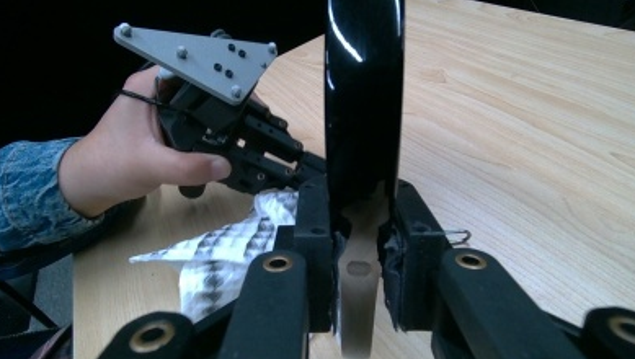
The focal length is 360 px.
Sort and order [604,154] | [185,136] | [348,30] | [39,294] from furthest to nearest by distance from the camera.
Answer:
[39,294], [604,154], [185,136], [348,30]

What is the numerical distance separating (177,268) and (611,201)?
0.33 meters

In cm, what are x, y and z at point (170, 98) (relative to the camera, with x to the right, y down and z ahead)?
(-9.7, -5.4, 23.7)

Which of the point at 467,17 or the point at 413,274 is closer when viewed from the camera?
the point at 413,274

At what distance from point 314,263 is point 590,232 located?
9.19 inches

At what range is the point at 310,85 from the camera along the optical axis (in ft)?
1.50

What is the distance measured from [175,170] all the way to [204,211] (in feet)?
0.38

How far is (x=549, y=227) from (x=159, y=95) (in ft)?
0.91

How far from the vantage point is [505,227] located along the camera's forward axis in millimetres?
245

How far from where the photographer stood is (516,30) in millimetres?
431

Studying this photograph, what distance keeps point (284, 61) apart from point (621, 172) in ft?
1.38

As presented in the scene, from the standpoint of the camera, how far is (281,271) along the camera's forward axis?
69 millimetres

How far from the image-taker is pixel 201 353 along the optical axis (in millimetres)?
62

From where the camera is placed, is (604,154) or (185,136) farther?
(604,154)

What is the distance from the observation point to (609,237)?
0.22m

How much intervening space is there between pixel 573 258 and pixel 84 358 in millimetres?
339

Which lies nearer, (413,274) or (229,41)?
(413,274)

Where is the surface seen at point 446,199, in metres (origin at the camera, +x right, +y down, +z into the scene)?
(0.101, 0.016, 0.275)

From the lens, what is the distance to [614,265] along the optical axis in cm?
20.9

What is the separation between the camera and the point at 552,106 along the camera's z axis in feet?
1.05

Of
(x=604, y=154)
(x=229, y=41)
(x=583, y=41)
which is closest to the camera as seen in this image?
(x=229, y=41)

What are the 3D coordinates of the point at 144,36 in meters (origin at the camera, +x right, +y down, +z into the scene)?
(-0.085, -0.071, 0.176)

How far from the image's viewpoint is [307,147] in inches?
14.42
